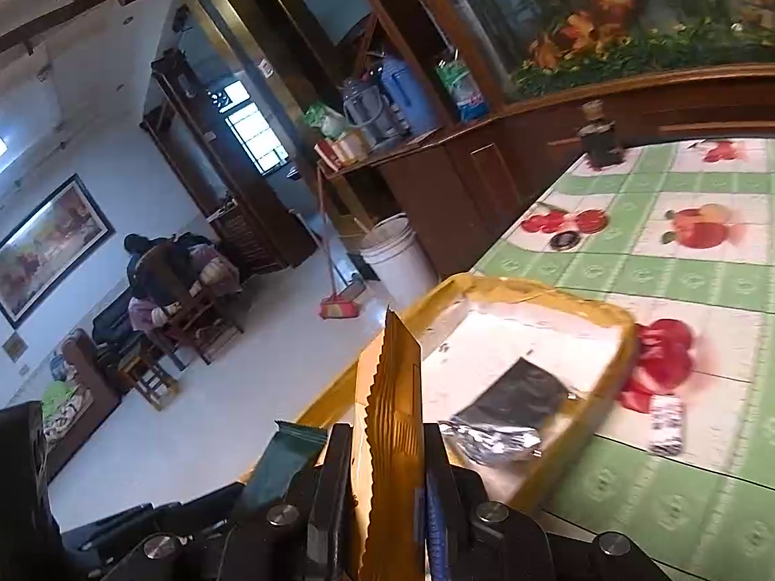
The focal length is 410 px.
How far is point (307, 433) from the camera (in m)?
0.21
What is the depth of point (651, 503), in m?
0.17
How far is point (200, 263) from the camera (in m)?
3.17
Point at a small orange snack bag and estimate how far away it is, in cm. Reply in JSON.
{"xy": [388, 473], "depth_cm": 9.2}
